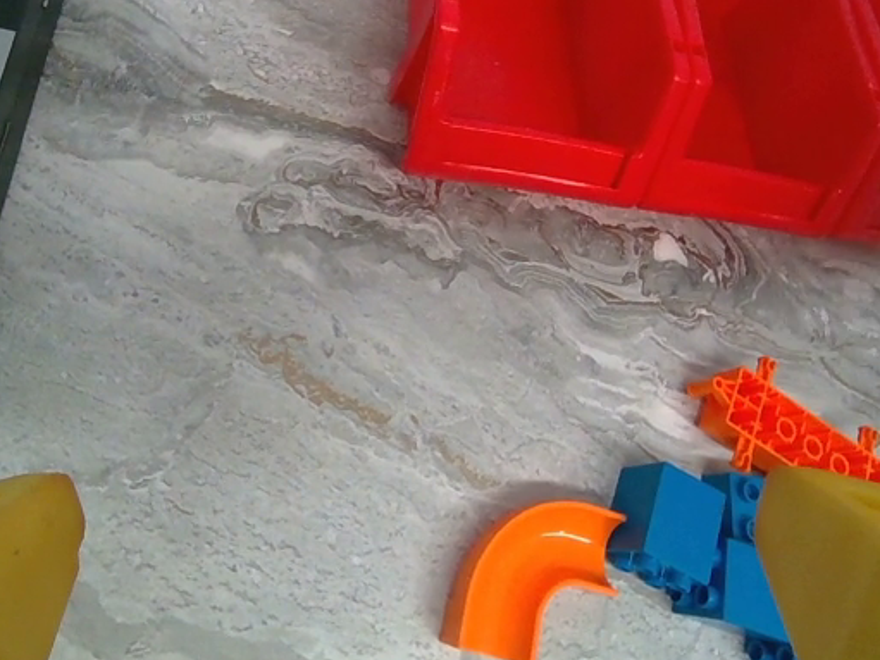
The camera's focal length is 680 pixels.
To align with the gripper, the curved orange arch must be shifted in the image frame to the left.
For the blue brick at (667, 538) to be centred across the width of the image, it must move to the left.
